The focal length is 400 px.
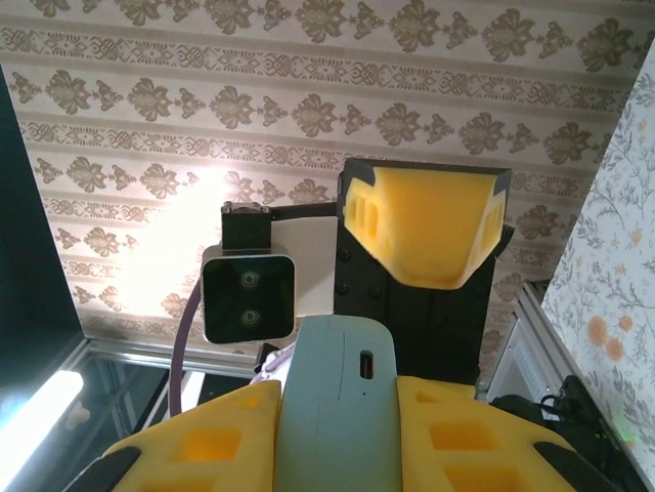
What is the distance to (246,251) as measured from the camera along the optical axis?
0.597 ft

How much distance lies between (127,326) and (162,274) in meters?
0.19

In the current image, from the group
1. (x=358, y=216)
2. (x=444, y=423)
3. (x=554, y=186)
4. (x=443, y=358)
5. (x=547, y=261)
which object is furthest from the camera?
(x=547, y=261)

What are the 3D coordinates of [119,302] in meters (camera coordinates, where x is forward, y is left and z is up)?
(0.866, 0.461, -0.125)

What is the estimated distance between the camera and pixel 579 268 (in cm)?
59.5

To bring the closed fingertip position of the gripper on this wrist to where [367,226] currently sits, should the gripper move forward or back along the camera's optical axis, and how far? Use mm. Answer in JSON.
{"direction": "forward", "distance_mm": 31}

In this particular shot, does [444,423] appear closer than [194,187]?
Yes

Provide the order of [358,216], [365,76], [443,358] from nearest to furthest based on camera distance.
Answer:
[358,216], [443,358], [365,76]

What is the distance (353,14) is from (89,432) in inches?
151.03

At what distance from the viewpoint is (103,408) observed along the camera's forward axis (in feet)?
11.11

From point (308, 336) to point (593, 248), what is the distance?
1.987 ft

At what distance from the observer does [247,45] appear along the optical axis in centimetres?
60.2

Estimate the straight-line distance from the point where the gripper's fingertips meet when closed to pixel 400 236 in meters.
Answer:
0.04

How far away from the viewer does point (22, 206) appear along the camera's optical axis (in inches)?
66.98

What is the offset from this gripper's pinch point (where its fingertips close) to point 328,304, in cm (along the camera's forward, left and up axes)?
(10.9, 0.2, 0.6)

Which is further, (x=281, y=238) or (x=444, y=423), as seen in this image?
(x=281, y=238)

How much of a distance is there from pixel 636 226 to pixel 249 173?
1.873ft

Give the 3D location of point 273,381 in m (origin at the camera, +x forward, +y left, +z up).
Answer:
(0.089, 0.013, -0.030)

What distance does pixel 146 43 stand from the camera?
61.0 cm

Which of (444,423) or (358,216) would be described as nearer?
(444,423)

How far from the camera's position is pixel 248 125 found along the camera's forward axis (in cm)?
66.0

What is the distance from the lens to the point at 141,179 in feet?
2.36

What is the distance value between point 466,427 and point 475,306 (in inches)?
4.34

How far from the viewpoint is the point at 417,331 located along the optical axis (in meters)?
0.18

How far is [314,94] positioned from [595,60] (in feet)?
1.36

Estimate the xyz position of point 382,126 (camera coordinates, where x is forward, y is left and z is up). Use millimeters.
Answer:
(647, -84, 192)

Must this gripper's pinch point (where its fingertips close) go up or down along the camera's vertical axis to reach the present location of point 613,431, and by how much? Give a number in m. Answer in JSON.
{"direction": "down", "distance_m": 0.194}
